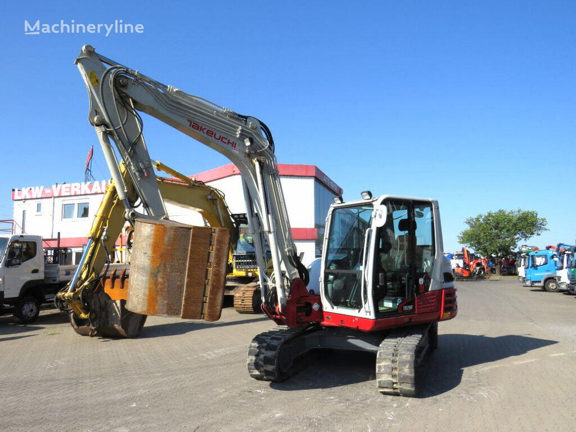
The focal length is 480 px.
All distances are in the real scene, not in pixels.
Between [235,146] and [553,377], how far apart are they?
18.8ft

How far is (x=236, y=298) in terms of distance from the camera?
14906 mm

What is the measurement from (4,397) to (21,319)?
306 inches

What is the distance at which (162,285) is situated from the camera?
536cm

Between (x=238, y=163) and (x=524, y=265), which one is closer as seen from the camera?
(x=238, y=163)

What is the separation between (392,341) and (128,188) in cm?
415

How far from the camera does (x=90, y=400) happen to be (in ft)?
20.1

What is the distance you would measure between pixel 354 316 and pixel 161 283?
8.69 feet

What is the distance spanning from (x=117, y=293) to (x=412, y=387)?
851 centimetres

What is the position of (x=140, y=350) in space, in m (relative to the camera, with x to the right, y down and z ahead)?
(-2.92, 2.67, 9.48)

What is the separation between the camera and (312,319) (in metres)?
6.97

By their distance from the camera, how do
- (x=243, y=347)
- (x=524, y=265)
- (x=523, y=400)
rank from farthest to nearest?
(x=524, y=265)
(x=243, y=347)
(x=523, y=400)

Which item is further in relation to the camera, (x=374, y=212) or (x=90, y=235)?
(x=90, y=235)

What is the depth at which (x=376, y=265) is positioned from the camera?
638 centimetres

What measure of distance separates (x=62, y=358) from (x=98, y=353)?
636mm

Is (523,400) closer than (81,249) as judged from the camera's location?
Yes

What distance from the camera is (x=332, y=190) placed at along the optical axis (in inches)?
1361

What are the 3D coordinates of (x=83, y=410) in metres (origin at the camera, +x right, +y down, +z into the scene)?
(-2.44, 2.33, 5.70)

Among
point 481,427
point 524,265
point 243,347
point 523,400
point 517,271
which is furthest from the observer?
point 517,271

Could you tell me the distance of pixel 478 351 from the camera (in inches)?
353

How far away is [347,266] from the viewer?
6820 mm

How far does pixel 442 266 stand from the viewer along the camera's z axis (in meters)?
7.60

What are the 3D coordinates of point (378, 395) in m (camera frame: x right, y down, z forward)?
(1.17, 2.30, 6.14)
